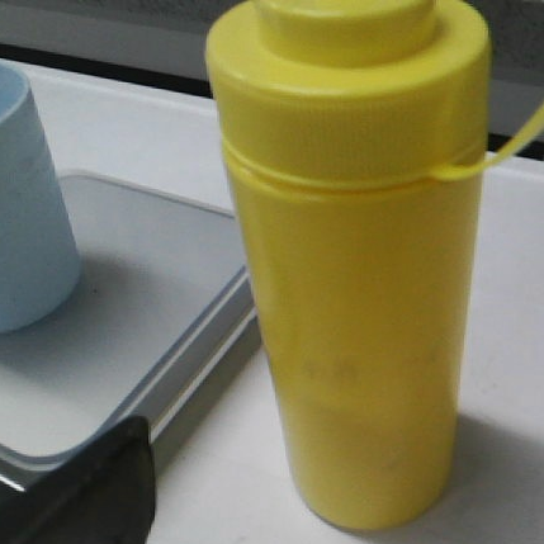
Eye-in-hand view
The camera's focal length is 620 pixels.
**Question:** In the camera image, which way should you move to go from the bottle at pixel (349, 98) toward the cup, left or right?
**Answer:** left

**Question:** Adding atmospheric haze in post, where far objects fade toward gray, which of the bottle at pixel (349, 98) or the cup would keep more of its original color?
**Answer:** the bottle

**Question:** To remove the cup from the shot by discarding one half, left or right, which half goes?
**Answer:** left

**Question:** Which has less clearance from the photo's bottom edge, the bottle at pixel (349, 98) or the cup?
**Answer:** the cup

